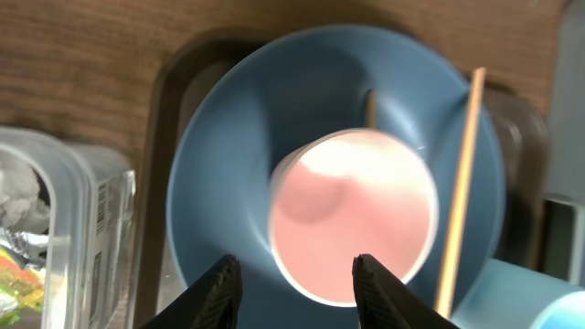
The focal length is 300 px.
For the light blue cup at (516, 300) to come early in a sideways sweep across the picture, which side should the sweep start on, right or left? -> Right.
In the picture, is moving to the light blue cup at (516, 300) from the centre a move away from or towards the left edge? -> Away from.
